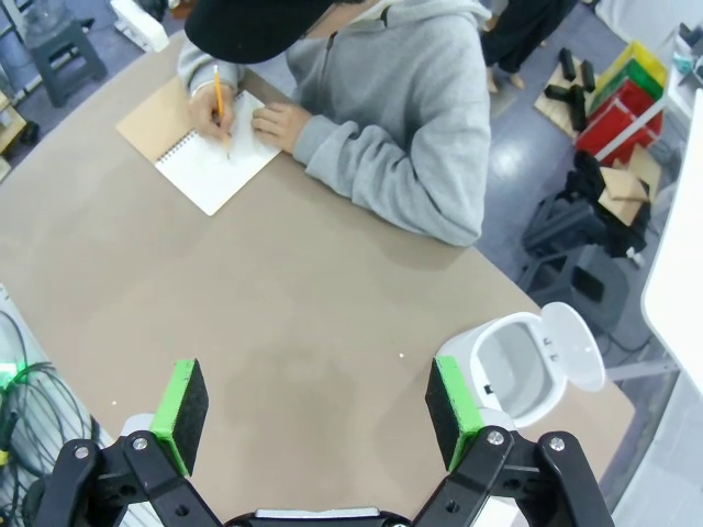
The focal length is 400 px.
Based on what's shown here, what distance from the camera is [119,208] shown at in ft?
1.846

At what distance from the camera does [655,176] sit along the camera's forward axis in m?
1.522

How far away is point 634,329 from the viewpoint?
1.654 m

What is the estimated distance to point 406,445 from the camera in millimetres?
527

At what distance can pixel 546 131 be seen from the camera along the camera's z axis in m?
1.902

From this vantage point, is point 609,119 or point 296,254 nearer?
point 296,254

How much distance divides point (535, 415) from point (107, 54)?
7.634 ft

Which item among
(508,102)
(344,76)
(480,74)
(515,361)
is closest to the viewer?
(480,74)

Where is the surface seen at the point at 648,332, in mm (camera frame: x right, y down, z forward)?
(1553, 312, 1665)

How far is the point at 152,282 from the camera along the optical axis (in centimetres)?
54.0

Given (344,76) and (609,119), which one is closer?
(344,76)

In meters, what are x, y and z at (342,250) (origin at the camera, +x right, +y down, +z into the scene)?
(-0.014, -0.032, 0.593)

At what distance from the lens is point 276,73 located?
170.8cm

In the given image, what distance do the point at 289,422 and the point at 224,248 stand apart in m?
0.266

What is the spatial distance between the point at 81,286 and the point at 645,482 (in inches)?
82.85

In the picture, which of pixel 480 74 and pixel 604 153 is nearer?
pixel 480 74

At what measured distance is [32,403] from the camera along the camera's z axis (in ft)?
1.858

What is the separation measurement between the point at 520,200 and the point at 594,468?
56.13 inches

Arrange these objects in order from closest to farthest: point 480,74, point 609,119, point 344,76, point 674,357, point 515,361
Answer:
point 480,74 < point 515,361 < point 344,76 < point 674,357 < point 609,119

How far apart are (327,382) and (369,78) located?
1.511 ft

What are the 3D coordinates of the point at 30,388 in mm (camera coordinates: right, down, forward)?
(-623, 224, 569)

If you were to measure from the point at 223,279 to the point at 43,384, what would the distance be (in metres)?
0.451

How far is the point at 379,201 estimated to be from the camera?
1.892ft
